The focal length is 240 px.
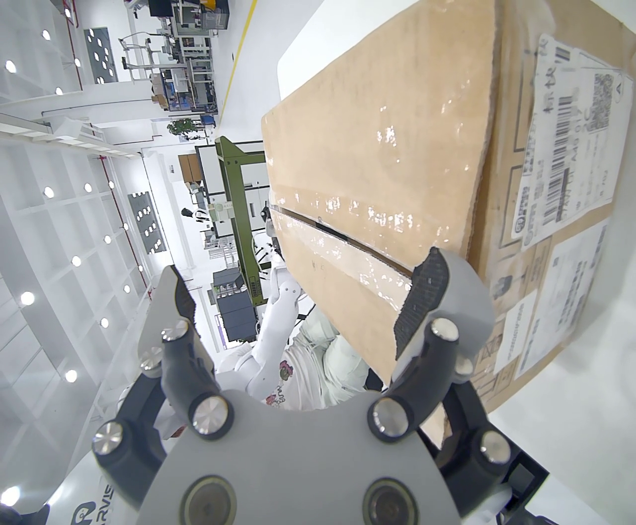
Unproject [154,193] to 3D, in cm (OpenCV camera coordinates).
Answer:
(-418.1, -163.9, 634.8)

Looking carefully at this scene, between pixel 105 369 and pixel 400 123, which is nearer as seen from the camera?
pixel 400 123

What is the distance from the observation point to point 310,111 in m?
0.179

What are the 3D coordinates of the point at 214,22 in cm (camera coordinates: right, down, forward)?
(-142.4, -355.7, 338.3)

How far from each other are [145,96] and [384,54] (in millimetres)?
7214

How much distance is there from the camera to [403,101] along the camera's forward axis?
0.098m

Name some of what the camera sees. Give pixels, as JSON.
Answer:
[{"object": "white shipping label", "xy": [561, 149]}]

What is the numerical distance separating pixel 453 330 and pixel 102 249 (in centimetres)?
757.0

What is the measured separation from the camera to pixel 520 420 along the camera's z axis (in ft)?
0.810

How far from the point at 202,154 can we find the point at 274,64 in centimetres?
131.7

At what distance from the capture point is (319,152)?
0.599 ft

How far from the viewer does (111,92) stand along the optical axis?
16.223 feet

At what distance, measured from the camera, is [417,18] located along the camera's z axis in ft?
0.268

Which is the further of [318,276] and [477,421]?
[318,276]

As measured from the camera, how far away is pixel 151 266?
677.8 centimetres

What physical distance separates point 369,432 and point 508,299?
10.0 cm

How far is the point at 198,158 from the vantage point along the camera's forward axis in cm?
166.0

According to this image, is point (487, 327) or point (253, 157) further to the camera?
point (253, 157)
